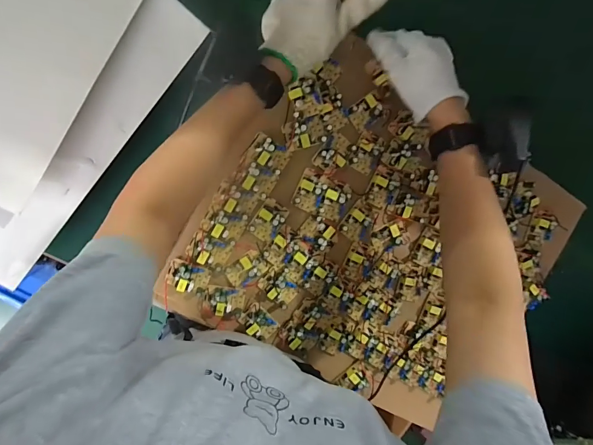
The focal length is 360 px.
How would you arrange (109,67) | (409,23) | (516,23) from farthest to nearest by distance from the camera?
1. (409,23)
2. (516,23)
3. (109,67)

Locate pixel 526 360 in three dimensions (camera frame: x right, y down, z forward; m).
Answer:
(0.188, 0.114, 0.308)

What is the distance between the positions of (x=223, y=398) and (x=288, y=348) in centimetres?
22.5

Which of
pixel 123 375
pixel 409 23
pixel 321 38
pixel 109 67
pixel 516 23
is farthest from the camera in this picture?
pixel 409 23

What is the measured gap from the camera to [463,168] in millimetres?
374

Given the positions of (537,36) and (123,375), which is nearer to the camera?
(123,375)

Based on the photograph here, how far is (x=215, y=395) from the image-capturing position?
0.26 m

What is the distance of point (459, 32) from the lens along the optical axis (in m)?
0.69

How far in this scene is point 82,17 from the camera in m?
0.40

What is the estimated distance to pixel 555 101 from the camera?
0.81m

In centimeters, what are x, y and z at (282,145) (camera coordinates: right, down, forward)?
(-1.8, -9.6, 44.4)

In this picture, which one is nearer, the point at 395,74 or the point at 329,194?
the point at 395,74

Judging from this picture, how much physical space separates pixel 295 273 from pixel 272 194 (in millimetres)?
110

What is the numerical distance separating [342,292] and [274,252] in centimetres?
10.7

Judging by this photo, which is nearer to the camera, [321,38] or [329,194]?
[321,38]

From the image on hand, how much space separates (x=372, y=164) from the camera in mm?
475

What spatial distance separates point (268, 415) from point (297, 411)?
1.30 inches

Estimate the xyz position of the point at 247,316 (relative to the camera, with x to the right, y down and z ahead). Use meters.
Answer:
(-0.067, 0.125, 0.469)

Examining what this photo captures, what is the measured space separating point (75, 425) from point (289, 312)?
322mm

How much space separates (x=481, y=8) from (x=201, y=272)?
0.67 meters

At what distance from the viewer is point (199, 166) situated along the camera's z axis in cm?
31.3

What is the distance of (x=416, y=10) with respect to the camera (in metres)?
0.73

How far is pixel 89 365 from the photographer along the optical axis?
0.666ft
